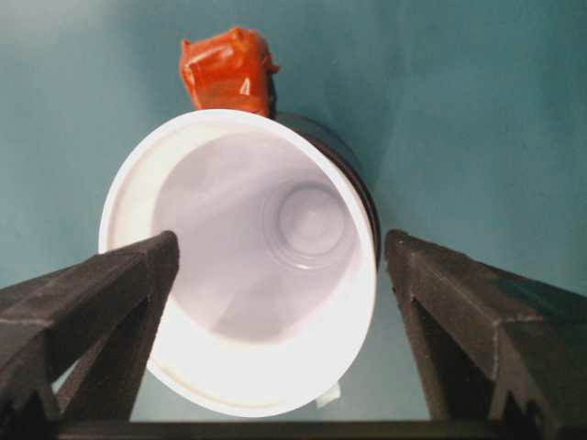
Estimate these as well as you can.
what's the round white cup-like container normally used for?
It's normally used for holding things, such as a drink.

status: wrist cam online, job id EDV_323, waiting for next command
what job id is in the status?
The job id is EDV_323.

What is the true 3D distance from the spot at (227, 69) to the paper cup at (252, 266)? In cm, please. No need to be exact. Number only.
8

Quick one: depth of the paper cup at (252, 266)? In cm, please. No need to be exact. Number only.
21

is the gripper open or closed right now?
The gripper is open.

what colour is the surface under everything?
dark teal green

